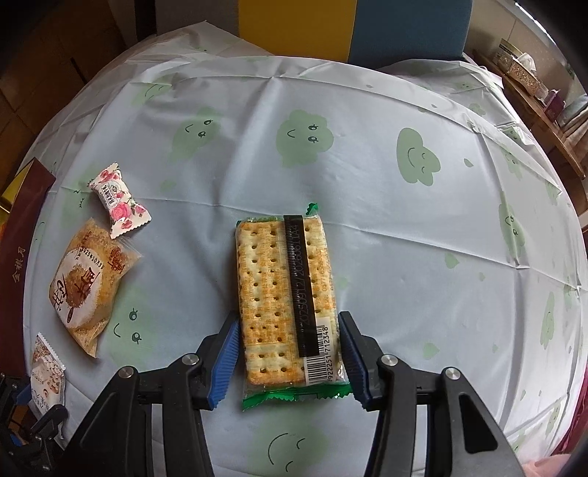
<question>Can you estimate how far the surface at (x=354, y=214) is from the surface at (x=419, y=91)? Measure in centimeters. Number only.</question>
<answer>22.3</answer>
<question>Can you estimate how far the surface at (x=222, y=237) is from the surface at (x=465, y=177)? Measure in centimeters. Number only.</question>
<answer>21.7</answer>
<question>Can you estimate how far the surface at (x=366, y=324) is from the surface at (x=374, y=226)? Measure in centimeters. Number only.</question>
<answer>6.2</answer>
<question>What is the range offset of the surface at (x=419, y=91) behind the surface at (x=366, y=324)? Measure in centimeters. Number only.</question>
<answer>7.1</answer>
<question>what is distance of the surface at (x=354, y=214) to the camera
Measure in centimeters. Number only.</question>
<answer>14.1</answer>
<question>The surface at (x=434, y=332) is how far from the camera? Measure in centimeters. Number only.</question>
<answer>11.7</answer>
